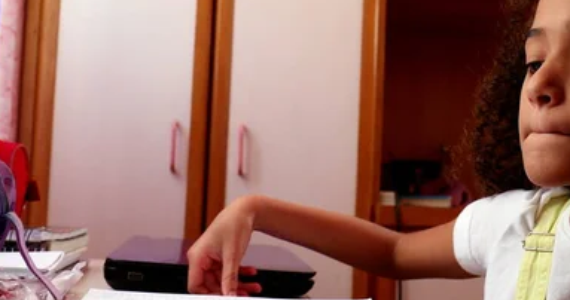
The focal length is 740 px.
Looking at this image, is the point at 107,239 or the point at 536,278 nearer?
the point at 536,278

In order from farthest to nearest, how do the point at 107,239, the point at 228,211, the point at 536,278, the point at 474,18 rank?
the point at 474,18 → the point at 107,239 → the point at 228,211 → the point at 536,278

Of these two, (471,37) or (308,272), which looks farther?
(471,37)

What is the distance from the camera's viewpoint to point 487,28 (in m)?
2.15

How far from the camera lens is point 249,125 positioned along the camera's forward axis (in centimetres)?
174

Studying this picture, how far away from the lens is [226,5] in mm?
1740

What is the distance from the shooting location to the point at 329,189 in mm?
1769

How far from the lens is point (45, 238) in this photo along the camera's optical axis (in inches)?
39.9

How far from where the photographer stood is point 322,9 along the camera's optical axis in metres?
1.79

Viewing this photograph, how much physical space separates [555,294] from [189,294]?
0.37 meters

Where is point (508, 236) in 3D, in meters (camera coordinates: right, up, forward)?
(0.26, -0.10, 0.84)

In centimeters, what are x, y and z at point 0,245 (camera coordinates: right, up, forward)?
(-28, -10, 74)

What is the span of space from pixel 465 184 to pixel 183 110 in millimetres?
824

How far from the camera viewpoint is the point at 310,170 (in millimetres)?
1767

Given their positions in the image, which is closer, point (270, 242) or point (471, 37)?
point (270, 242)

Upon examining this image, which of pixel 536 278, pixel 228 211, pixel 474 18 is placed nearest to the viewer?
pixel 536 278

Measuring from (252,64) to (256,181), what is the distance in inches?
11.0

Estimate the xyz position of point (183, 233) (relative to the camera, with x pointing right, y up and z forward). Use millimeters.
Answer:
(-235, -195, 1719)

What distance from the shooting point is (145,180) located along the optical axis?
1725 millimetres

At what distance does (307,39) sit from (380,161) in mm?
344

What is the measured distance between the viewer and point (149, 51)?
1.73m

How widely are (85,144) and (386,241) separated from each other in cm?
93

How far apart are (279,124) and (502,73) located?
868mm
